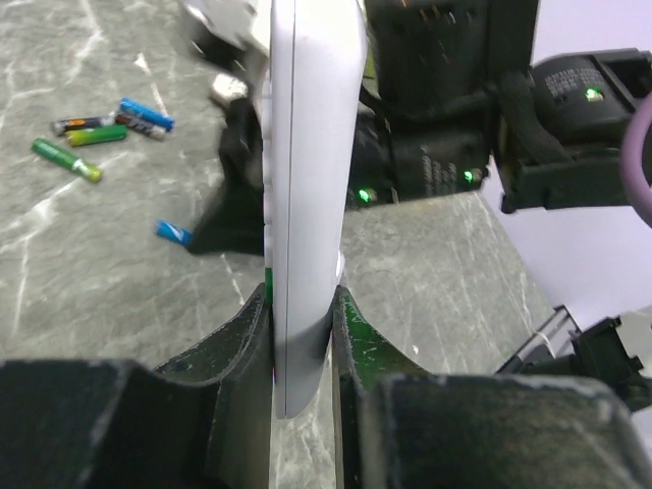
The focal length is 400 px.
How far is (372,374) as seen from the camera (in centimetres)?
7.3

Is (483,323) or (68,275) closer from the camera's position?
(68,275)

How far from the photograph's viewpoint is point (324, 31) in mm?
66

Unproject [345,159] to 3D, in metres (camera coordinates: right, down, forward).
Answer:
(0.004, -0.019, 0.085)

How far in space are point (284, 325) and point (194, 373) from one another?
4.1 centimetres

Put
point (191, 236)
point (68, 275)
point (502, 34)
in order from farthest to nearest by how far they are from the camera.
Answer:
1. point (191, 236)
2. point (68, 275)
3. point (502, 34)

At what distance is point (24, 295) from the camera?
22.3 centimetres

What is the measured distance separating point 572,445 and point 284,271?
3.02 inches

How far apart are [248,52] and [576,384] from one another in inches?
7.19

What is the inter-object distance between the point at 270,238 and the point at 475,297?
49.7cm

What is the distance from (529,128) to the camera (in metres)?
0.19

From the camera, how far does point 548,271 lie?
74.7 cm

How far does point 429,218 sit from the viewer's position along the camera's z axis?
1.891 ft

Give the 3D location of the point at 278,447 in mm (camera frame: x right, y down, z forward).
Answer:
(-32, 137, 272)

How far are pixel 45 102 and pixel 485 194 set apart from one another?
28.67 inches

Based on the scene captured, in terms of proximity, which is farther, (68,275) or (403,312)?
(403,312)

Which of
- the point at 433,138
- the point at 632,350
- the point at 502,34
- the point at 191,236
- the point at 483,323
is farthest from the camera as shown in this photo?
the point at 483,323

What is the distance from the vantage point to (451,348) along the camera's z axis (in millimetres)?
453

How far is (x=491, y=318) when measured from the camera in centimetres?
54.6

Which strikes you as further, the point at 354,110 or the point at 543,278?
the point at 543,278

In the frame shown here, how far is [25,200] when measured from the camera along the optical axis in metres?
0.25

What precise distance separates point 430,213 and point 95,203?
44.3 cm

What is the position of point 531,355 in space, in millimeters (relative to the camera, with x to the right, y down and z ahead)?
(291, 152, 557)
